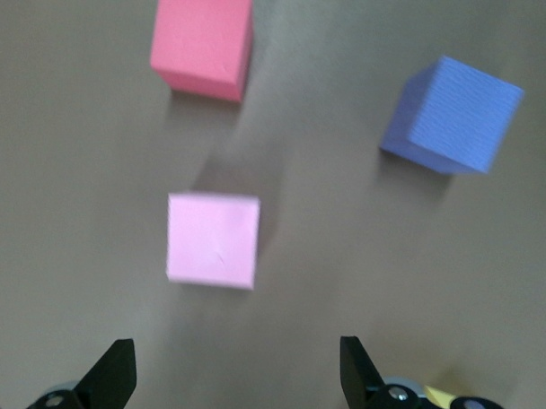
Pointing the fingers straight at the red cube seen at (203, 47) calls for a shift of 2.6 cm left and 16.3 cm up.
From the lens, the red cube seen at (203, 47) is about 23.0 cm away.
